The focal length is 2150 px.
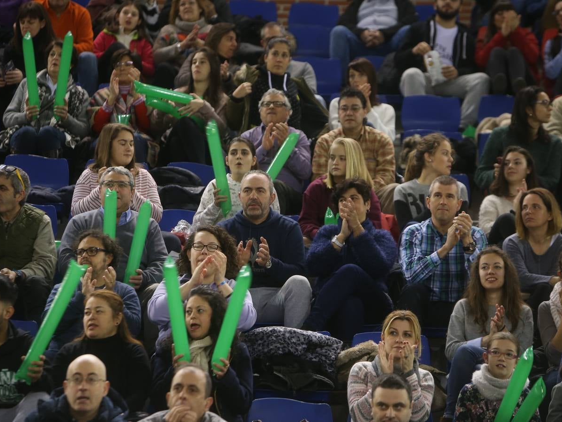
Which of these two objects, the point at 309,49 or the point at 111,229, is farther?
the point at 309,49

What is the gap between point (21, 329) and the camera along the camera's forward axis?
30.0 feet

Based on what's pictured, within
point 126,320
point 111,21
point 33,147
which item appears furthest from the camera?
point 111,21

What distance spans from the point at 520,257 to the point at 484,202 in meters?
1.31

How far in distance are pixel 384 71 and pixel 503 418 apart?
8134mm

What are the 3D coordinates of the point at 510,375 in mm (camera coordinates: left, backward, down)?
(-943, -8829, 676)

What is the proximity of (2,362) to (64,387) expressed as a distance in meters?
0.69

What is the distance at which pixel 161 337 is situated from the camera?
9.13 m

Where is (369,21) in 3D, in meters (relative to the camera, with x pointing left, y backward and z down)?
(-0.71, -17.20, -1.51)

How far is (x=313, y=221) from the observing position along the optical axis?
11805mm

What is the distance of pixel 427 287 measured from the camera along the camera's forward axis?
10.6 metres

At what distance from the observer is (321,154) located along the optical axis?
12922 millimetres

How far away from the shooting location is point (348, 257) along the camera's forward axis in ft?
34.8

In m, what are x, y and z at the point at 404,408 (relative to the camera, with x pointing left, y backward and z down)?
(-0.46, -8.06, 0.74)

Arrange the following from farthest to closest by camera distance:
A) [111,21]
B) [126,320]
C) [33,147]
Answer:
[111,21] → [33,147] → [126,320]

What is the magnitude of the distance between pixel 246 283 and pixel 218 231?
205cm

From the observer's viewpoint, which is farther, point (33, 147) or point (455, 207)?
point (33, 147)

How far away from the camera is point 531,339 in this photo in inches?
386

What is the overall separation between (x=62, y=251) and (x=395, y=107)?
6.62 metres

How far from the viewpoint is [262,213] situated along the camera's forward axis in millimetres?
10648

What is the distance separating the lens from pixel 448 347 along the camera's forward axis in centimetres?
981

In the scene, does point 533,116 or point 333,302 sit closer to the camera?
point 333,302

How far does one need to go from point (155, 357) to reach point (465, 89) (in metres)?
7.13
